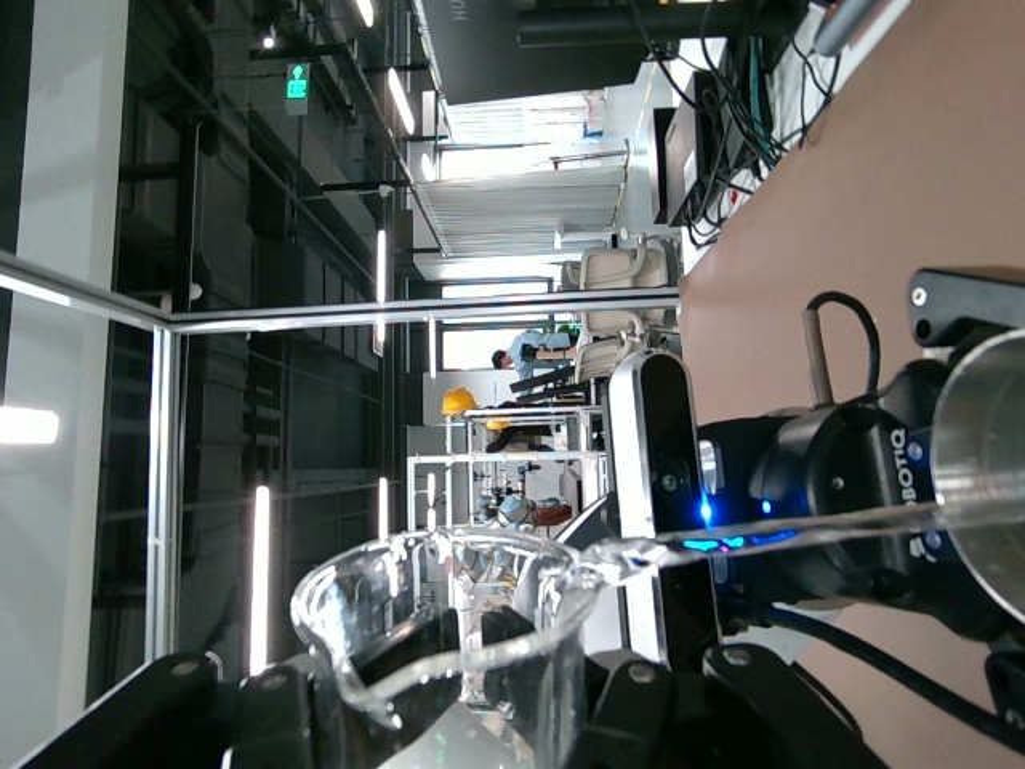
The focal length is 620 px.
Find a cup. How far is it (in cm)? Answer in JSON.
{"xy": [446, 632], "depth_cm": 12.8}
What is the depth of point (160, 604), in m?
1.304
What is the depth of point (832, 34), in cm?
59.6
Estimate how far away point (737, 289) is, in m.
0.950
